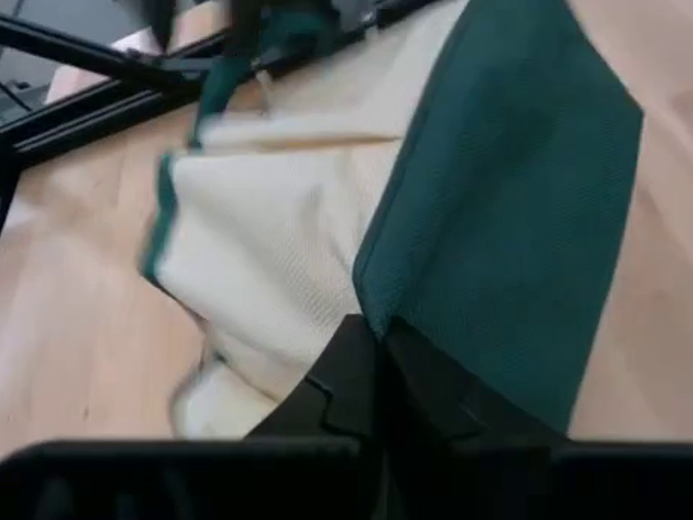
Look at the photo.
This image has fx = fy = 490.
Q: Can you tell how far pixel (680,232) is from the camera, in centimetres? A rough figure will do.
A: 27 centimetres
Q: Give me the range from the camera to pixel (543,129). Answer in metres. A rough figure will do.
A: 0.13 metres
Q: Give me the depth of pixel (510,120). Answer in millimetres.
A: 121 millimetres
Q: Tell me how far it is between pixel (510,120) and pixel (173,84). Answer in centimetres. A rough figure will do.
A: 42 centimetres
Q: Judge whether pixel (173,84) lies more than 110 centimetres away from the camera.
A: nope
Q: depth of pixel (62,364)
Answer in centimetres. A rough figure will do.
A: 35 centimetres
